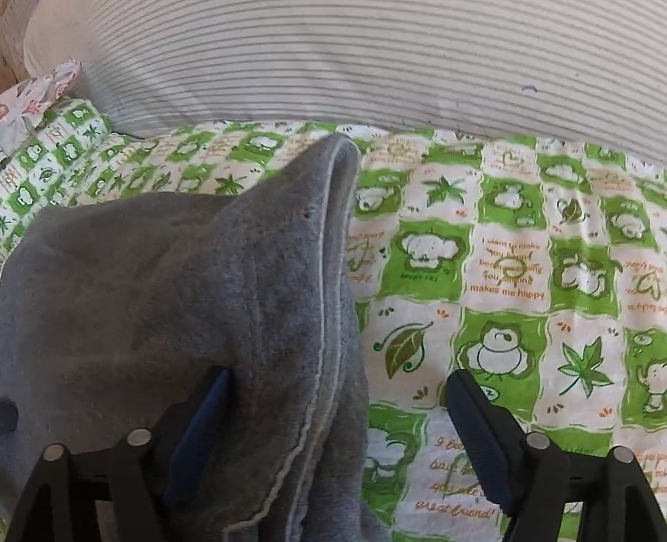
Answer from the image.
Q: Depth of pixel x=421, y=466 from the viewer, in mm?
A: approx. 103 mm
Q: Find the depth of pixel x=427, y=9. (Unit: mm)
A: approx. 207 mm
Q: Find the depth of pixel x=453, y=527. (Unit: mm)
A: approx. 85 mm
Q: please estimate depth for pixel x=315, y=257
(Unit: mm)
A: approx. 103 mm
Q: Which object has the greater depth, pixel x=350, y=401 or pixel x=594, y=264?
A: pixel x=594, y=264
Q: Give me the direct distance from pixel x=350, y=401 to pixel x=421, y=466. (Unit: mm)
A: approx. 41 mm
